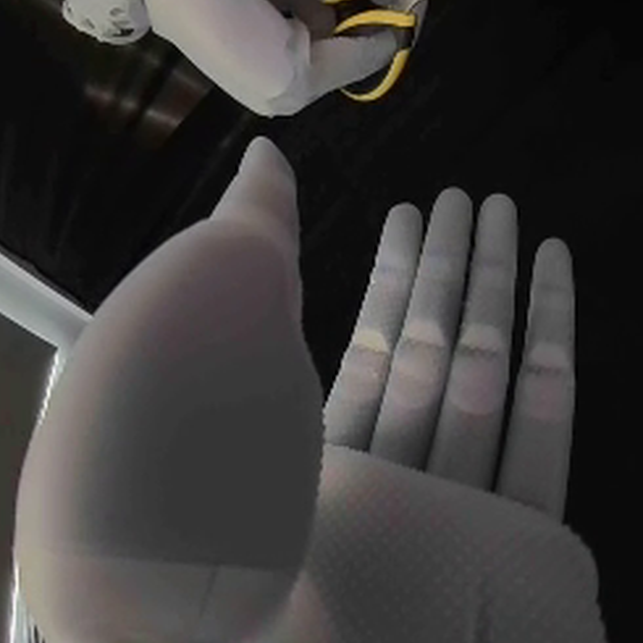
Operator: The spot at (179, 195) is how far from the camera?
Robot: 129cm
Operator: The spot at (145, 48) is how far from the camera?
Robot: 94cm
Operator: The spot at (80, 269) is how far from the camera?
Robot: 137cm
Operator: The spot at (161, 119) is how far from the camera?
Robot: 111cm
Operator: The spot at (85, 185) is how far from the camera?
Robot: 116cm
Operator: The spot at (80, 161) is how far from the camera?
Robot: 110cm
